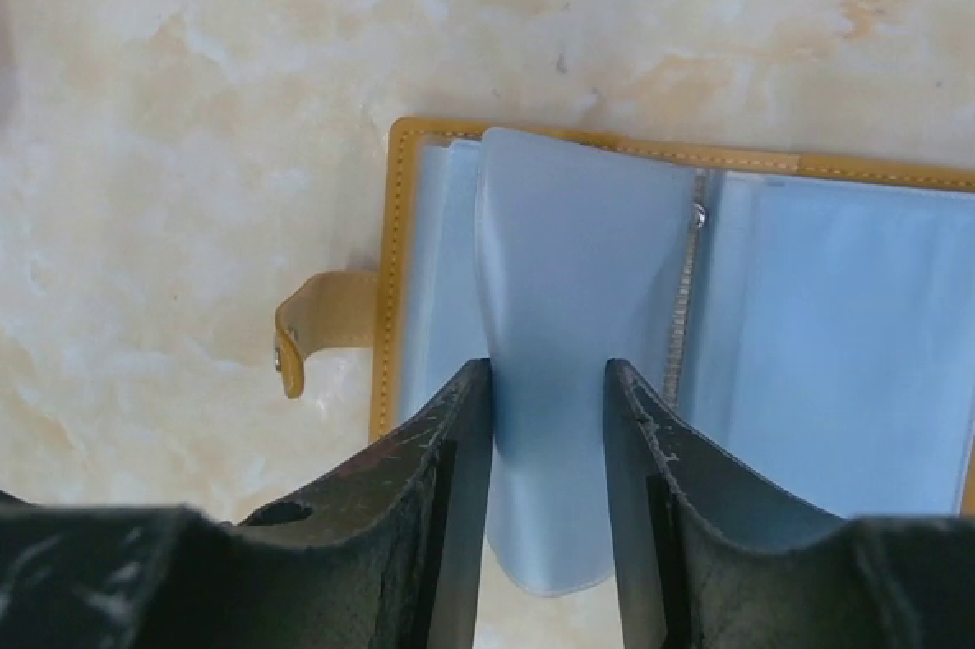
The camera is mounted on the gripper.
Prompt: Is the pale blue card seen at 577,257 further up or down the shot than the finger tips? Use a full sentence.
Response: In the shot, the pale blue card seen at 577,257 appears further up.

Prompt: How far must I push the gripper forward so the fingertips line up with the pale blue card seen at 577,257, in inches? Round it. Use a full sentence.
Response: The approach depth from the fingertips to the pale blue card seen at 577,257 is about 1 inch.

